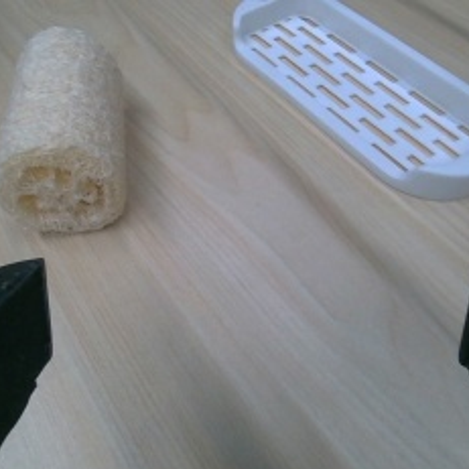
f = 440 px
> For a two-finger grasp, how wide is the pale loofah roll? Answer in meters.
Approx. 0.045 metres
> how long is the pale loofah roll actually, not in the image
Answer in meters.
Approx. 0.090 metres
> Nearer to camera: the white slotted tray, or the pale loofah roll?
The pale loofah roll
